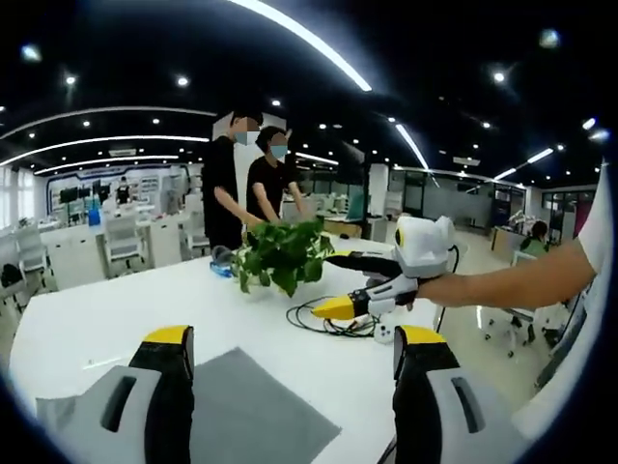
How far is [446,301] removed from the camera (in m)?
0.20

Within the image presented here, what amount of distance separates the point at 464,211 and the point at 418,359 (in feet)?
22.74

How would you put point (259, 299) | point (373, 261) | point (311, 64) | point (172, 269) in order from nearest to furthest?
point (373, 261) < point (259, 299) < point (172, 269) < point (311, 64)

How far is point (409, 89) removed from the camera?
2443 mm

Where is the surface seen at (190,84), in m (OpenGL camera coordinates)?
(-1.839, 2.457, -2.288)

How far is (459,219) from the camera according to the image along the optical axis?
4.99 meters

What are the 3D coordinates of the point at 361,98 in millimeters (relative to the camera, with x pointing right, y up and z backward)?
(1057, 2471, -2995)

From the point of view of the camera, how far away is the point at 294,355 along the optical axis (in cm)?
47.6

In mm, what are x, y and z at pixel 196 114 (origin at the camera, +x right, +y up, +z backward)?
(-2246, 2532, -3339)

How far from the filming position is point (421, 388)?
0.05 metres

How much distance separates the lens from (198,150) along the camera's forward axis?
5.01 meters

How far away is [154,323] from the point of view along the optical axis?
1.644 feet

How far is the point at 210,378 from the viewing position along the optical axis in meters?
0.36

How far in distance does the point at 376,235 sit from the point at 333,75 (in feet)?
8.71

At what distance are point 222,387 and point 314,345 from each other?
277 mm

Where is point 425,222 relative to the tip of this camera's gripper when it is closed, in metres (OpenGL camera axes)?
(0.147, 0.065, -0.087)

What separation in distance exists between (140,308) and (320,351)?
0.66m

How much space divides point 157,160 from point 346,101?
16.518 feet

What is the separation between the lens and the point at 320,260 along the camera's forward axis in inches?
27.59

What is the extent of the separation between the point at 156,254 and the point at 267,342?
8.355 feet

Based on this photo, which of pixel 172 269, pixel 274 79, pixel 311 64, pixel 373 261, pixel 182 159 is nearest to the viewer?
pixel 373 261

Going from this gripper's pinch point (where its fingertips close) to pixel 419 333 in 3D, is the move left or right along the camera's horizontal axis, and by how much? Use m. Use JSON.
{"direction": "right", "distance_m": 0.064}

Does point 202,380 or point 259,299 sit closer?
point 202,380

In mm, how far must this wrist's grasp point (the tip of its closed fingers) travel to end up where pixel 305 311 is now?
602

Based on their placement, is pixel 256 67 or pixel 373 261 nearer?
pixel 373 261

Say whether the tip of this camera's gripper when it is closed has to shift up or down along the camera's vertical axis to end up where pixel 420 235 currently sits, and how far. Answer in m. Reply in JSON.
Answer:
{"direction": "up", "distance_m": 0.050}

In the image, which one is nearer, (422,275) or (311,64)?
(422,275)
